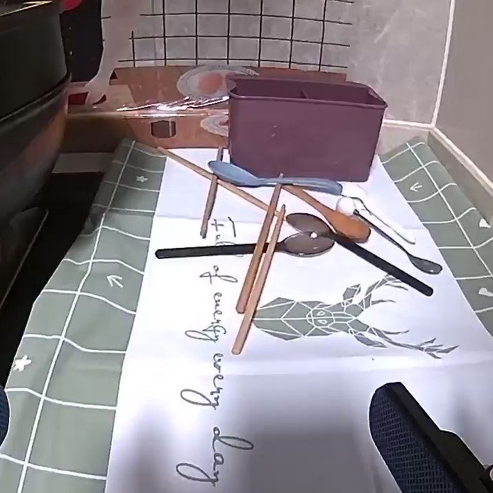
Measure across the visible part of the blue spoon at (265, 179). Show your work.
Real size ~ 15.7 cm
Edges: (211, 170), (342, 193)
Size in the image = sqrt((342 - 211)**2 + (193 - 170)**2) = 133 px
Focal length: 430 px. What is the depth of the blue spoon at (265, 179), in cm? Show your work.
Depth = focal length * real size / size in the image = 430 * 15.7 / 133 = 50.8 cm
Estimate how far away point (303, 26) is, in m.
0.466
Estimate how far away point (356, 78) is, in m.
0.501
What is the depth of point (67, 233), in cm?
41.5
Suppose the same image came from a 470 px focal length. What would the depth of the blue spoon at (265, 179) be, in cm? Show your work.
Depth = focal length * real size / size in the image = 470 * 15.7 / 133 = 55.5 cm
